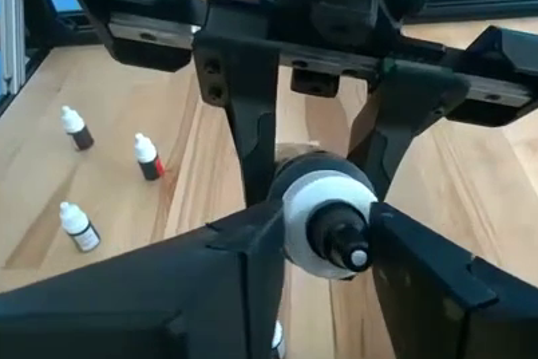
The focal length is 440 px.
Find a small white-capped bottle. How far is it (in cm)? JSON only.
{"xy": [146, 156], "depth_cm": 38.2}
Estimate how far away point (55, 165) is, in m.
0.42
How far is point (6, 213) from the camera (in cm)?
38.3
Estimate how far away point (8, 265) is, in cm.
34.3
